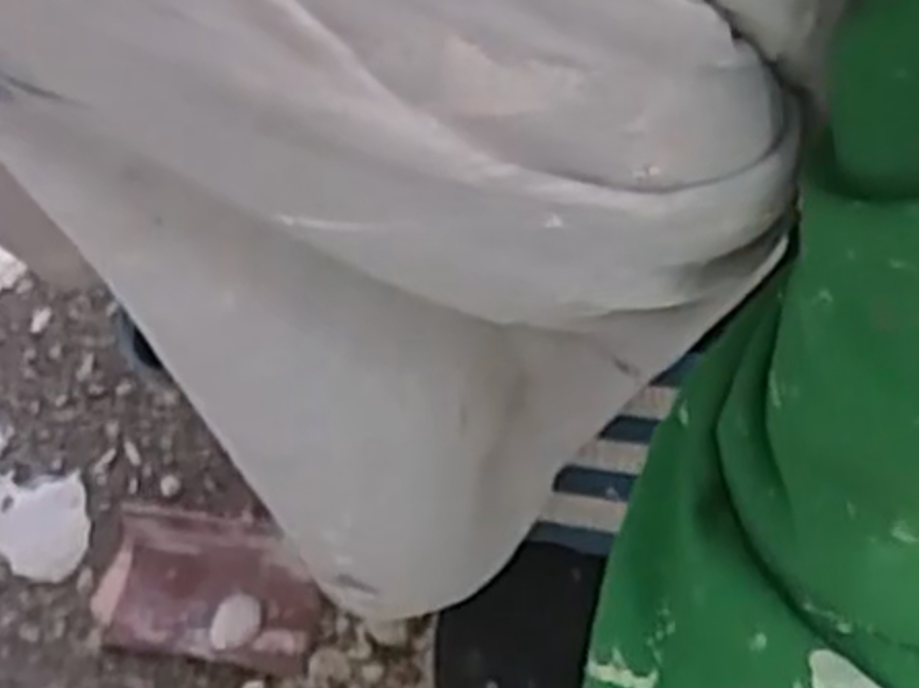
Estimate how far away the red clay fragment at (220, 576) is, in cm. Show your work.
Edges: (102, 573), (323, 608)
True size ≈ 12.9 cm
Size in pixels = √((323 - 102)² + (608 - 573)²) = 224 px
Focal length ≈ 1290 px
Distance from the camera = focal length · true size / size in pixels = 1290 · 12.9 / 224 = 74.3 cm
